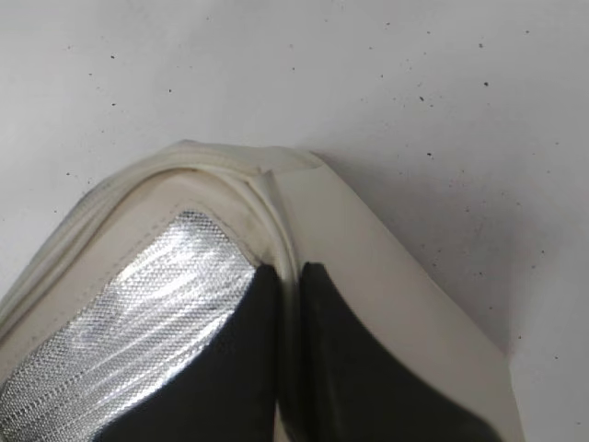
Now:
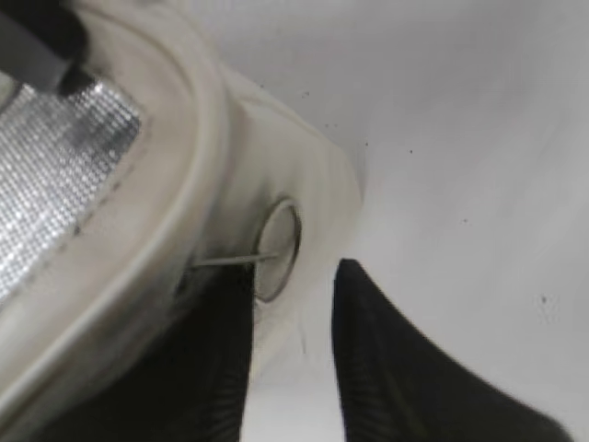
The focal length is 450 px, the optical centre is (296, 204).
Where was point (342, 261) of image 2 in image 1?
on the gripper
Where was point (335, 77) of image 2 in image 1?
[507, 300]
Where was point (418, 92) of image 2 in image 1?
[572, 341]
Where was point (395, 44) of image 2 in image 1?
[568, 295]
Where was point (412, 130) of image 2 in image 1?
[557, 366]
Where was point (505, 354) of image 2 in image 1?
out of view
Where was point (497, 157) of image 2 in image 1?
out of view
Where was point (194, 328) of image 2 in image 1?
on the gripper
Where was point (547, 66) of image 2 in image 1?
out of view
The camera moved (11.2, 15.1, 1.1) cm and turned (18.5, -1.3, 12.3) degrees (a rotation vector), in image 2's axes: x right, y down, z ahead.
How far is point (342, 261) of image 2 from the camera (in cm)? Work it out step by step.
Match in image 1: it moves with the camera, so can't triangulate
Depth by eye ≈ 11.7 cm
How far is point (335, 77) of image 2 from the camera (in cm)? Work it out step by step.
Match in image 1: (507, 300)
Lens distortion: small
With the camera's turn undone = (507, 300) rotated by (-18.5, 1.3, -12.3) degrees = (579, 412)
Parallax in y = 412 − 77 = 335 px
Pixels from centre = 412 − 204 = 208 px
Depth = (focal length × move down − pixels from centre × move ahead) / parallax = (450 × 15.1 − 208 × 1.1) / 335 = (6795 − 228.8) / 335 = 6566.2 / 335 = 19.6 cm
